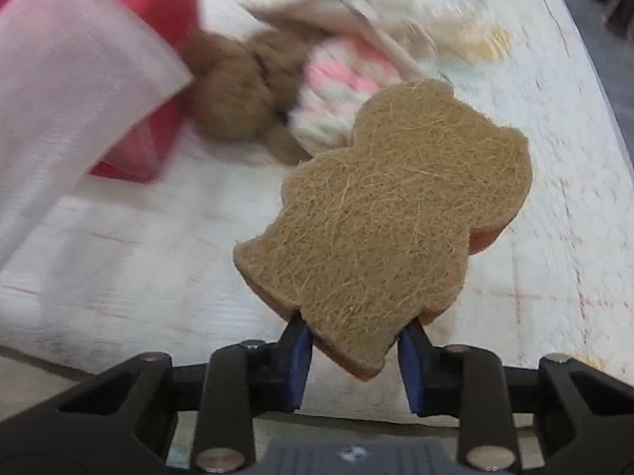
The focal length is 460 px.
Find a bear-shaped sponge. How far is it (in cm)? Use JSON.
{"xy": [389, 221], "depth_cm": 13.8}
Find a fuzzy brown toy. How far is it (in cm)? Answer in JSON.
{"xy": [240, 86], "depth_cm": 27.1}
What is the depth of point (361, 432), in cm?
23.7
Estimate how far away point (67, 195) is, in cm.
26.4
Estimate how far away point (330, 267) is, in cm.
13.2
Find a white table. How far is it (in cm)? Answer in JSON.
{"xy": [579, 203], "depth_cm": 31.4}
